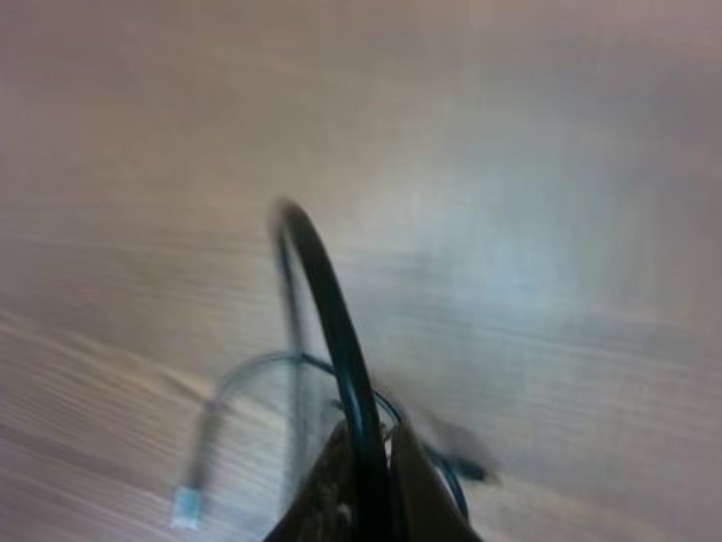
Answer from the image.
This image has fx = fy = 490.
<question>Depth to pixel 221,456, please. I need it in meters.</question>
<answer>0.328m</answer>
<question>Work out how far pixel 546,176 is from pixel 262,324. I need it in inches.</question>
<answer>8.4in</answer>
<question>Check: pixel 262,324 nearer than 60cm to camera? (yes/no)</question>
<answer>Yes</answer>
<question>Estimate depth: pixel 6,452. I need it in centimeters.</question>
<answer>34.6cm</answer>
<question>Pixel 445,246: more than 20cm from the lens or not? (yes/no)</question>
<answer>Yes</answer>
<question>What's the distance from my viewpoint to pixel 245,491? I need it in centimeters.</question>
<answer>32.5cm</answer>
